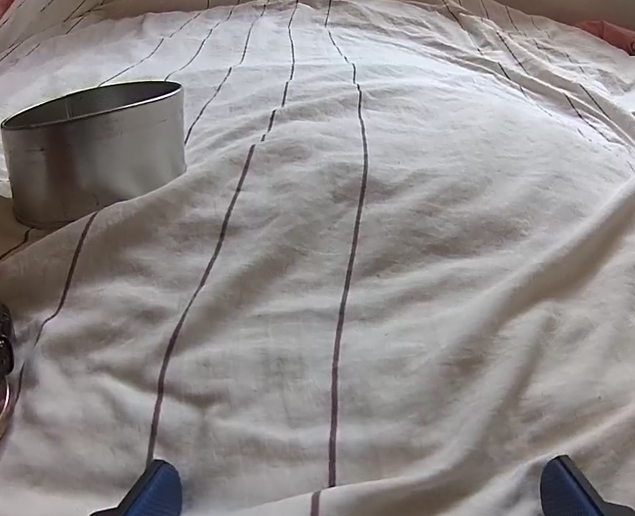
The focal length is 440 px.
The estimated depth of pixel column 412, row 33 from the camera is 0.639 m.
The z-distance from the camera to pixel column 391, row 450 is 0.105 m.
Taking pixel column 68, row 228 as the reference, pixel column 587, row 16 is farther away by 0.723 m.
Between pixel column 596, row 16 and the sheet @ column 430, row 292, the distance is 1.201 m.
